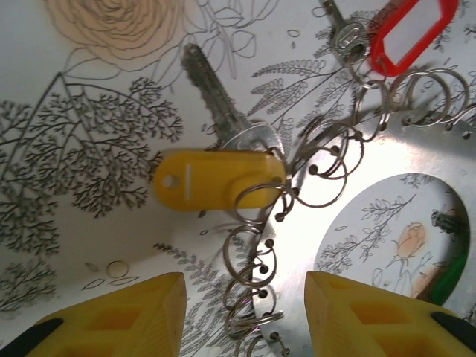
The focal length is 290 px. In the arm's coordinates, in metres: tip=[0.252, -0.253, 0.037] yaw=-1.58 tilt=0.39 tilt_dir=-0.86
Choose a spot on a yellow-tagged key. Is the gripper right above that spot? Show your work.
Yellow-tagged key: at (219, 178)
Spot straight below the gripper: (227, 253)
Error right in the picture ≈ -0.003 m
Error up in the picture ≈ 0.032 m
Picture right, in the arm's axes = (cos(yaw), sin(yaw)) = (cos(-1.58), sin(-1.58)) = (-0.009, -1.000)
Picture up, in the arm's axes = (-sin(yaw), cos(yaw)) = (1.000, -0.009)
Move = error right * picture right + error up * picture up = -0.003 * (-0.009, -1.000) + 0.032 * (1.000, -0.009) = (0.032, 0.003) m
Goal = tip + move = (0.252, -0.253) + (0.032, 0.003) = (0.284, -0.250) m
Length of the move = sqrt(0.032^2 + 0.003^2) = 0.032 m
Lined up (within 0.02 m)? 0.032 >= 0.02, so no
